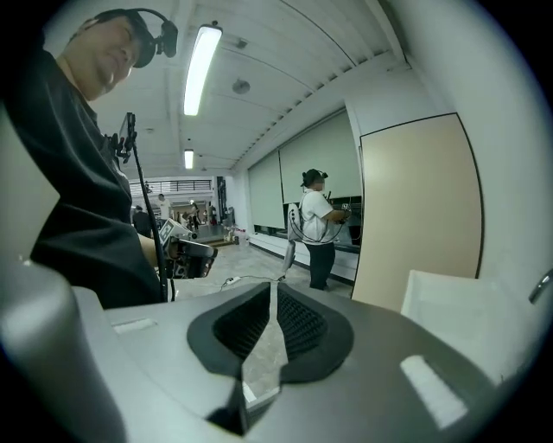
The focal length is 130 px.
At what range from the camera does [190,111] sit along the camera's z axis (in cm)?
130.4

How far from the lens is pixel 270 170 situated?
3.435 metres

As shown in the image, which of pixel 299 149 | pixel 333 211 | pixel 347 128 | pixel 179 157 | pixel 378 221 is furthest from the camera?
pixel 179 157

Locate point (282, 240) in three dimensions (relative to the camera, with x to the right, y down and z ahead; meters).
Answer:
(0.235, 0.597, 3.201)

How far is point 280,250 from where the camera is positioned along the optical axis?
2956 millimetres

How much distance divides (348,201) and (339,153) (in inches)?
31.00

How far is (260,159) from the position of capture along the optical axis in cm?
377.3

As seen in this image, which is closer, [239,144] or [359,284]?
[359,284]

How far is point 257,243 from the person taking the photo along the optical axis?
149.62 inches

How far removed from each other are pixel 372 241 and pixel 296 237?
37.38 inches

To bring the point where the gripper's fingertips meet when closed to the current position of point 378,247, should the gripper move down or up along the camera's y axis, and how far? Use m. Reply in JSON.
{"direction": "down", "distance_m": 0.195}

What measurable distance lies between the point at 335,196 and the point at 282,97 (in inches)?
75.82

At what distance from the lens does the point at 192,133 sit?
2.368 m

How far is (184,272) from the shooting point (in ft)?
0.966

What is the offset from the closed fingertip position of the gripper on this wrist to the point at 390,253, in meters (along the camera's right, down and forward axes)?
(0.911, 0.223, 0.667)

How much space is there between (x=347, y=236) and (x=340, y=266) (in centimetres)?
54.4

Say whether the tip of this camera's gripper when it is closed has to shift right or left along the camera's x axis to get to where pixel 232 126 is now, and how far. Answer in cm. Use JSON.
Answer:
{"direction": "left", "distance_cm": 88.1}

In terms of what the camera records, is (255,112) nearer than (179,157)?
Yes

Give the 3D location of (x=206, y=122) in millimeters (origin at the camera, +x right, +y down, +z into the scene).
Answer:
(-1344, -1911, 2122)

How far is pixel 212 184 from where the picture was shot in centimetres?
508.0

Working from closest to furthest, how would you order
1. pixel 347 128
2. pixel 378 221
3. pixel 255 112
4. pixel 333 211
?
pixel 378 221
pixel 333 211
pixel 347 128
pixel 255 112

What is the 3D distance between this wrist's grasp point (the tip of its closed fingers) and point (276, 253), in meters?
3.111

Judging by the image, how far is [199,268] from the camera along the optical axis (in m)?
0.314

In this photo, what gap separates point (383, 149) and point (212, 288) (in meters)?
2.714

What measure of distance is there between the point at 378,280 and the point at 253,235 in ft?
11.462

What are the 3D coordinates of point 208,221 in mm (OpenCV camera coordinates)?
(-2603, 165, 4989)

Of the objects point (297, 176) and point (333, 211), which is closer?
point (333, 211)
